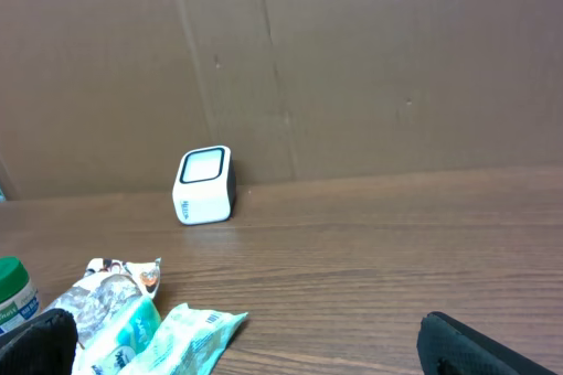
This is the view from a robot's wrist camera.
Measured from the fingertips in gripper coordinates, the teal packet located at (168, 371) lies 6 centimeters to the left, 17 centimeters down and 12 centimeters forward.
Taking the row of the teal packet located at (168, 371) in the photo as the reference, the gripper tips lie above it.
